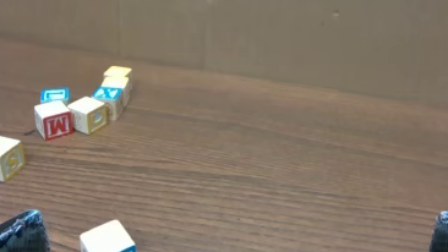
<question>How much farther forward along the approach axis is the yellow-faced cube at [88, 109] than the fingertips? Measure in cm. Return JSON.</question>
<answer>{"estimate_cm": 32.1}</answer>
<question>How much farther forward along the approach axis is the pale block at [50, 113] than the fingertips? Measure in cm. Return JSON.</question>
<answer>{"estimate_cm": 30.7}</answer>
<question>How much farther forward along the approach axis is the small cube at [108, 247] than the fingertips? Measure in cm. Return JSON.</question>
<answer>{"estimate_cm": 13.3}</answer>
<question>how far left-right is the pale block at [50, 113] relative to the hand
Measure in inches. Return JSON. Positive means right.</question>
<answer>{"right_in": -8.0}</answer>
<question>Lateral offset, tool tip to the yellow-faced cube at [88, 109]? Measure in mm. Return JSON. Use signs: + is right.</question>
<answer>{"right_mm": -168}</answer>
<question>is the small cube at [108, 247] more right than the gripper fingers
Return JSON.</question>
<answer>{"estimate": false}</answer>
